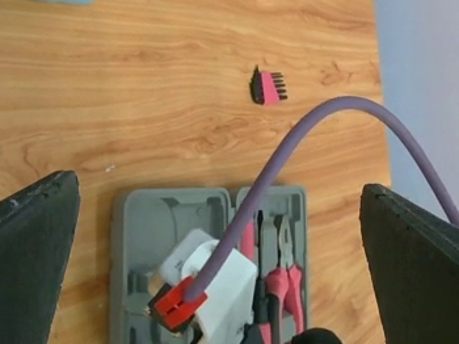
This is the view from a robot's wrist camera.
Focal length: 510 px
- If the gripper were to line up with the tool case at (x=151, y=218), would it shift left or right?
- left
- Still short of the tool case after the jaws advance 7 centimetres straight ahead? Yes or no?
- yes
